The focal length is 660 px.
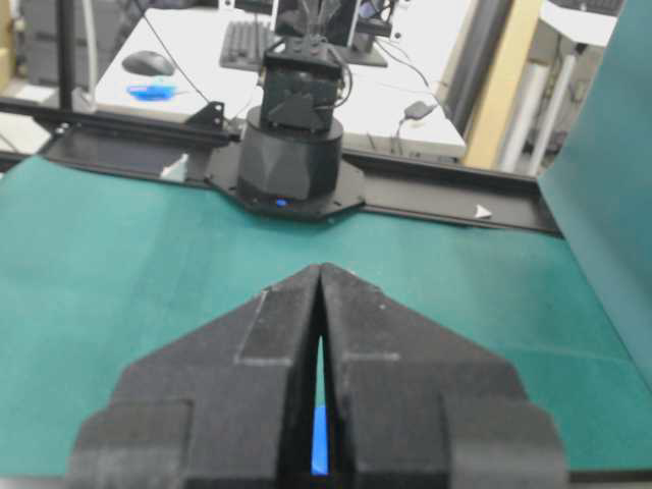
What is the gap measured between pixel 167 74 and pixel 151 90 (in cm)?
9.8

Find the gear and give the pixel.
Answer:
(320, 443)

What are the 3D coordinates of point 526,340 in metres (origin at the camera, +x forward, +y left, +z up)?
(0.628, -0.194, -0.082)

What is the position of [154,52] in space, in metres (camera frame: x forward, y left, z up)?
(1.365, 0.346, 0.416)

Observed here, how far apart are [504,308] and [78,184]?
1.599 ft

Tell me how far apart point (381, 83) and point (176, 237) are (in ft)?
3.239

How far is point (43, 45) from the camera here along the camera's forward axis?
9.750 feet

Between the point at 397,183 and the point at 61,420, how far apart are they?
0.552 meters

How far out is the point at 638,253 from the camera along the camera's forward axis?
651mm

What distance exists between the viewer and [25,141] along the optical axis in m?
0.906

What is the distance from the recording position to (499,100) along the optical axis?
1.589 metres

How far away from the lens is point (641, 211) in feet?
2.141

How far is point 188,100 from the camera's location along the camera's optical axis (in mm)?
1259

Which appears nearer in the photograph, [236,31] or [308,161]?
[308,161]

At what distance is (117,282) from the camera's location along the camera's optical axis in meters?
0.607

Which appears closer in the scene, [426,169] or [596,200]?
[596,200]

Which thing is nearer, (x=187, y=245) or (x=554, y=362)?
(x=554, y=362)

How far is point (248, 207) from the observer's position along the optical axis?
73.8 centimetres
